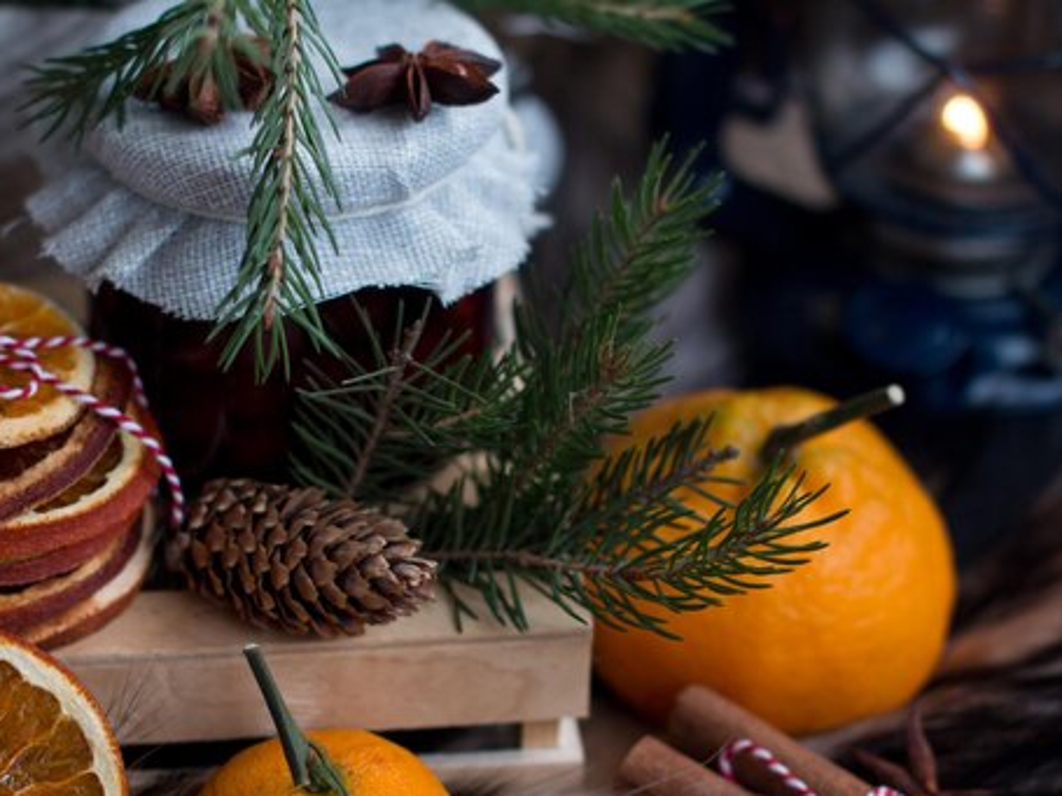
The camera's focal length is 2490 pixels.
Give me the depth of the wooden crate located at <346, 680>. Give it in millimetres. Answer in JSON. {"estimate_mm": 550}
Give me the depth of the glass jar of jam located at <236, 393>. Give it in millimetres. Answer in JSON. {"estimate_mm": 553}
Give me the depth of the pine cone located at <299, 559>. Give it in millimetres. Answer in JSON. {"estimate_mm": 529}
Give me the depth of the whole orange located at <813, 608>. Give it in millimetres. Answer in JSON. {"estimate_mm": 564}
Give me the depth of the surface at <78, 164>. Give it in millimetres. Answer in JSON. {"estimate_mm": 558}
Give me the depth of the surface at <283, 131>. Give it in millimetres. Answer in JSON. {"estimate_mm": 496}
